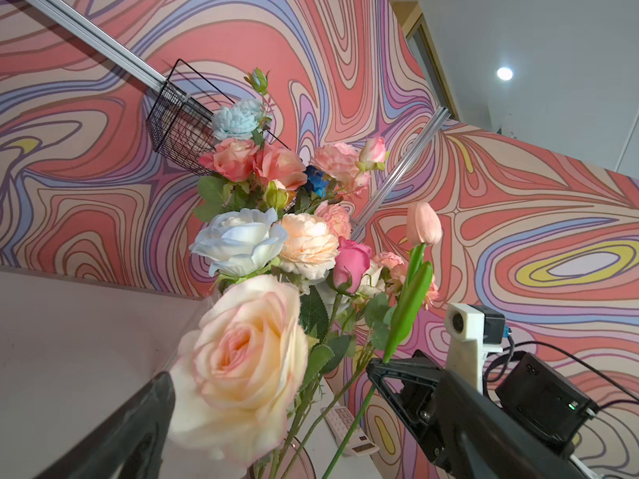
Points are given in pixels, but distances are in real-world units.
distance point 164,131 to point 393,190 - 78.5 centimeters.
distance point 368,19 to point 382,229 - 60.8 centimeters.
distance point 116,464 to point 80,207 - 66.9 centimeters.
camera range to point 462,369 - 29.2 centimeters.
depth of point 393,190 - 104.3 centimeters.
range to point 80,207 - 54.2 centimeters.
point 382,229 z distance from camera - 102.5 centimeters.
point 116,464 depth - 6.9 centimeters.
